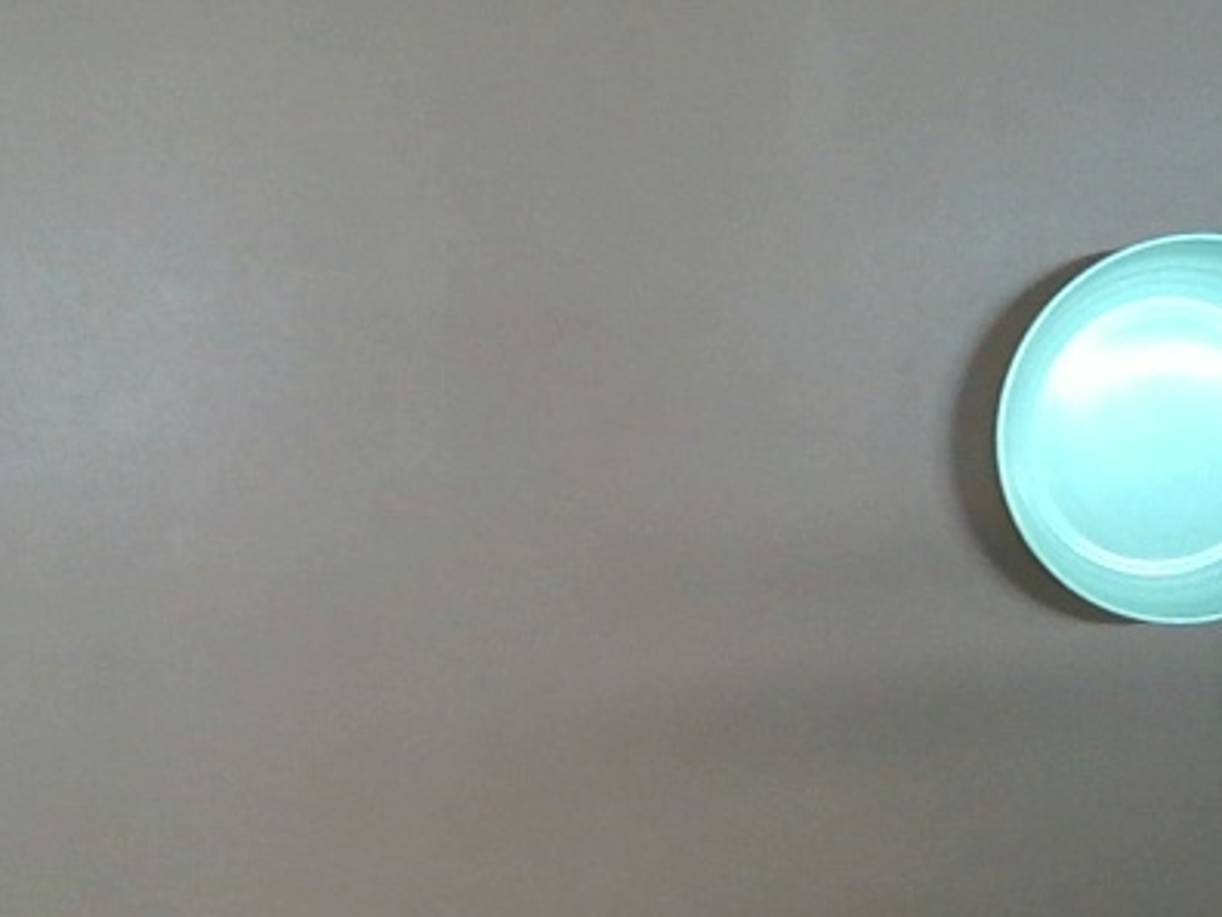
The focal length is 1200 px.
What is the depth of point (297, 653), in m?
0.646
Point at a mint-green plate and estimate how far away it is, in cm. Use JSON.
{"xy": [1189, 433], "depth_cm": 62.7}
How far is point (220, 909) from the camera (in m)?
0.660
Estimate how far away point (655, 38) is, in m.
0.615
